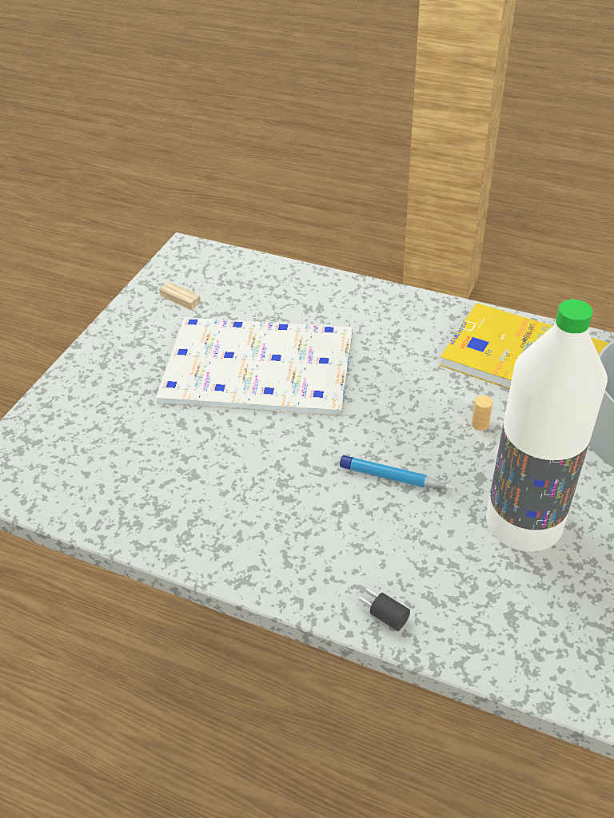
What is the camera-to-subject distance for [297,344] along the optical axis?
1212mm

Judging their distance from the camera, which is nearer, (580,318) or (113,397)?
(580,318)

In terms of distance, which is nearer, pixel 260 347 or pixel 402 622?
pixel 402 622

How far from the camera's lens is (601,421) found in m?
1.03

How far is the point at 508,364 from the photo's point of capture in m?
1.16

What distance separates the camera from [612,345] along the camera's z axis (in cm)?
107.2

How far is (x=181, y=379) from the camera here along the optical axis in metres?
1.17

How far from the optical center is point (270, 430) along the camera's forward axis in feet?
3.65

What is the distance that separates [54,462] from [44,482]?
0.03m

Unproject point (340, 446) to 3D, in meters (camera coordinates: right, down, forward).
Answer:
(0.043, 0.048, 1.088)

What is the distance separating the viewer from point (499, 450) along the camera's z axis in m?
0.92

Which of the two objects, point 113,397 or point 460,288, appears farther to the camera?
point 460,288

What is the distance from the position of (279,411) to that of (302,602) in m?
0.29

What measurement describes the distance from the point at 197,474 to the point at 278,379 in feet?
0.61

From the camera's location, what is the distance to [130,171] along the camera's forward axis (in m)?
3.35

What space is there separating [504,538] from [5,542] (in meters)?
1.50

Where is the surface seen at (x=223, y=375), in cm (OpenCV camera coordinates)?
(-11.4, -4.6, 117.3)
